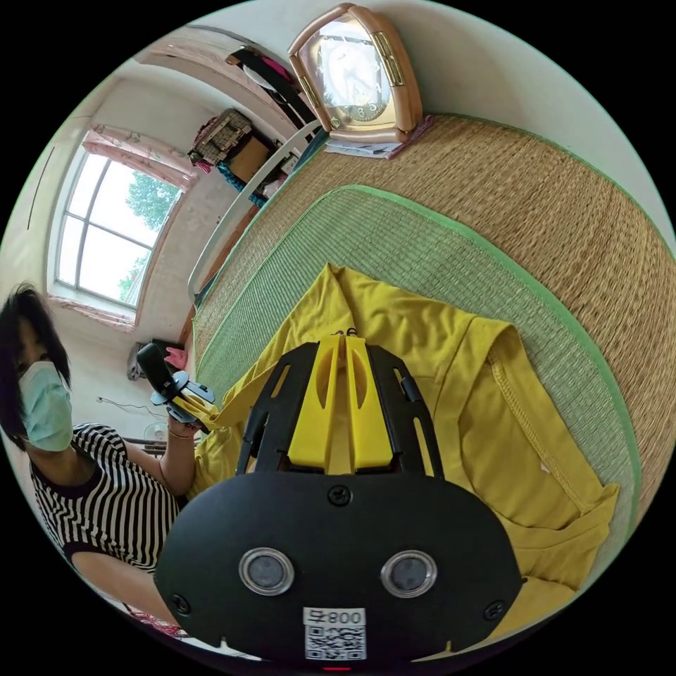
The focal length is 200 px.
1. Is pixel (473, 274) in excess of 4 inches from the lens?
yes
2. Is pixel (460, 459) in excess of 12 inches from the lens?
no
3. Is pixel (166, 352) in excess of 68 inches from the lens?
yes
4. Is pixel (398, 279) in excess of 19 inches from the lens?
no
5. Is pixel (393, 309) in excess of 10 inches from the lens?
no
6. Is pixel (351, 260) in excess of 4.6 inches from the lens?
yes
